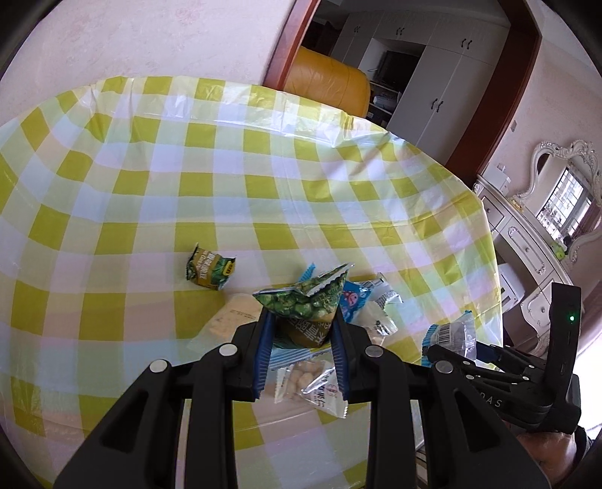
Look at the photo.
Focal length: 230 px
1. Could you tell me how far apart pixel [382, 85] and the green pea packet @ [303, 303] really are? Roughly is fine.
The straight-line distance between pixel [382, 85] and the green pea packet @ [303, 303] is 3281 millimeters.
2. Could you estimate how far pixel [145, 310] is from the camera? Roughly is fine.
The distance from the camera to pixel [145, 310] is 190 millimeters.
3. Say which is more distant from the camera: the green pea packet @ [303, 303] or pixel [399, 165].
Of the green pea packet @ [303, 303] and pixel [399, 165], the one sitting further away is pixel [399, 165].
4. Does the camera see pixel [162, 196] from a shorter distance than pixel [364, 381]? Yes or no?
no
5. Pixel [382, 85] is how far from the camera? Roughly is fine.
From the look of it, pixel [382, 85] is 2327 millimeters from the camera.
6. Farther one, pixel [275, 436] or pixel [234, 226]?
Of pixel [275, 436] and pixel [234, 226], the camera is farther from pixel [234, 226].
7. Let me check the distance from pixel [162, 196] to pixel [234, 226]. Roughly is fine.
The distance of pixel [162, 196] from pixel [234, 226] is about 128 millimeters.
